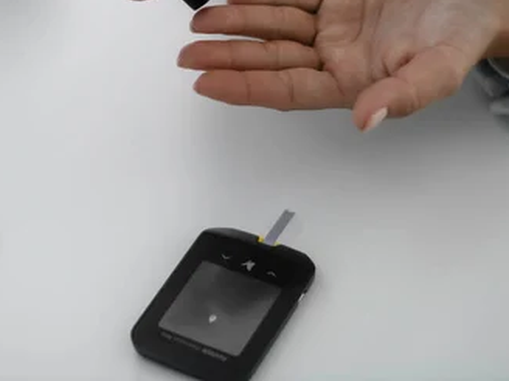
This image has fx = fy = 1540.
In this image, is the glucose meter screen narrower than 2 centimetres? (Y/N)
N
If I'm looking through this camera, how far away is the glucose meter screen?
About 71.4 centimetres
